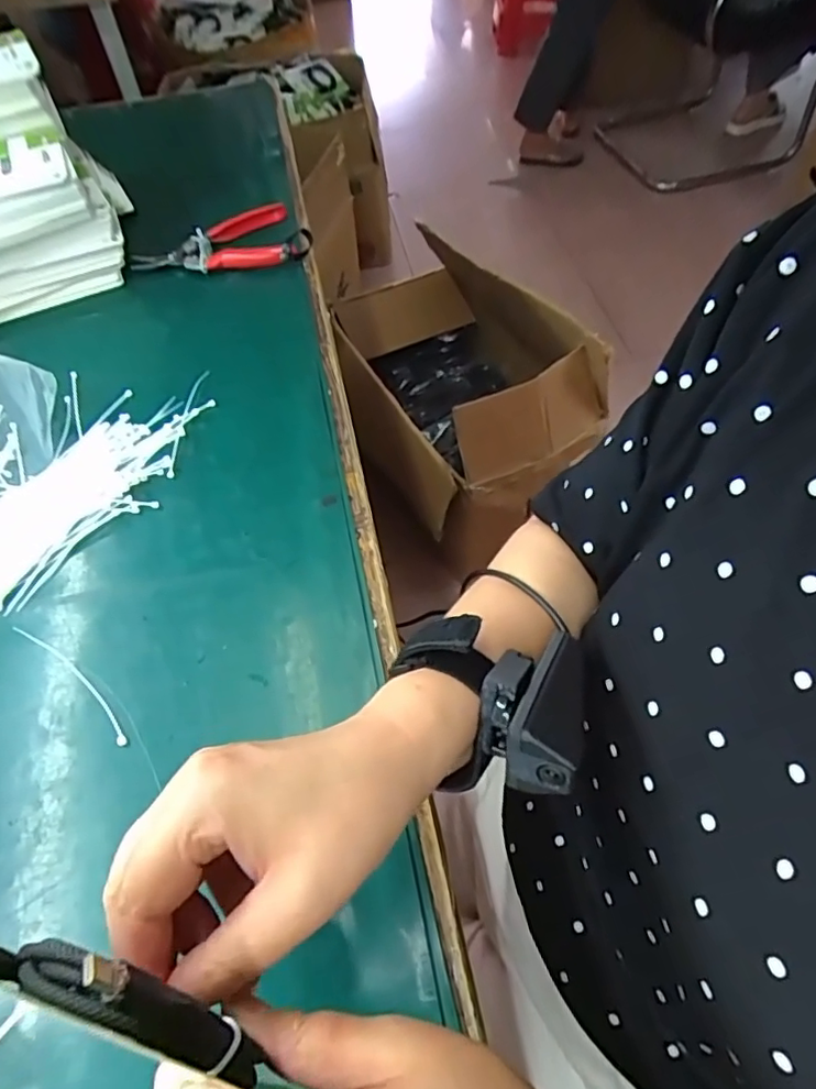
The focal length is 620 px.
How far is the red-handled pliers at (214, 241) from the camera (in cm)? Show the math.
Opposite edges: (129, 266), (286, 219)
Physical size across the line of sight ≈ 16.2 cm
Size in the image = √((286 - 129)² + (266 - 219)²) = 164 px
Depth = focal length × physical size / size in the image = 620 × 16.2 / 164 = 61.2 cm
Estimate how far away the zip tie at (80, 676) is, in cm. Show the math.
Opposite edges: (15, 626), (125, 747)
Physical size across the line of sight ≈ 10.0 cm
Size in the image = √((125 - 15)² + (747 - 626)²) = 164 px
Depth = focal length × physical size / size in the image = 620 × 10.0 / 164 = 37.8 cm
